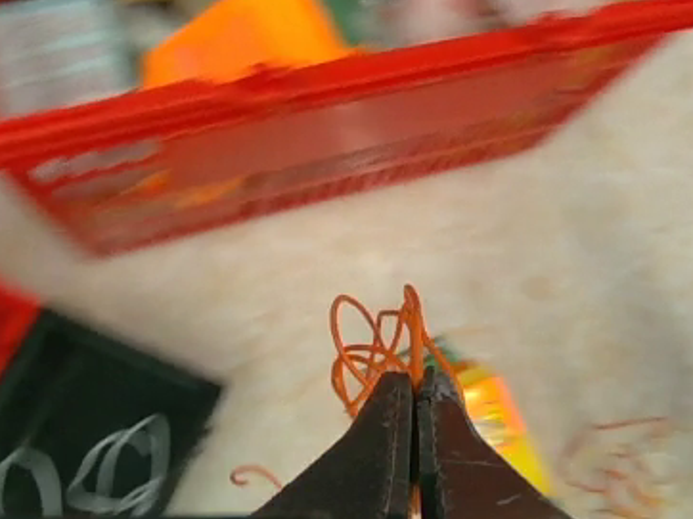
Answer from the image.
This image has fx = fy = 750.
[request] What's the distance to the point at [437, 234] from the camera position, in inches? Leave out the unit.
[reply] 23.7
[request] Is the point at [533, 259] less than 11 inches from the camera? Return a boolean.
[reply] False
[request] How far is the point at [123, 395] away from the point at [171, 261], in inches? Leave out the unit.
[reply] 4.0
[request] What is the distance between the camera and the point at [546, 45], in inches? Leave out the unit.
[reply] 15.0
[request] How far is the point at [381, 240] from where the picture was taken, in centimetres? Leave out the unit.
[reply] 59.2
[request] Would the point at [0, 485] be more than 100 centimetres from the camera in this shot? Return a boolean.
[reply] False
